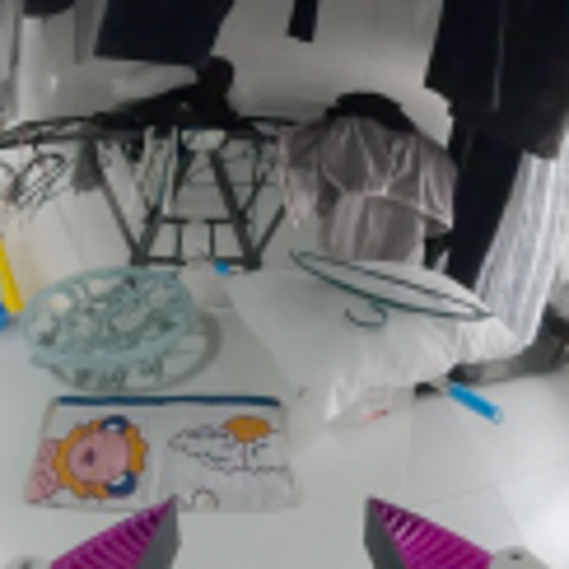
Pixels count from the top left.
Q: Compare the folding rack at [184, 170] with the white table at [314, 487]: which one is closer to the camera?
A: white table
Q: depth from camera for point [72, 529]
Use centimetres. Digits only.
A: 35.4
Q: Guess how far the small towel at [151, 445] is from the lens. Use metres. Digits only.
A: 0.488
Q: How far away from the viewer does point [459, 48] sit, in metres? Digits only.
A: 1.034
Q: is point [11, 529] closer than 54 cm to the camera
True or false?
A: true
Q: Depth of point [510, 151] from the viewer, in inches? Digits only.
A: 47.1
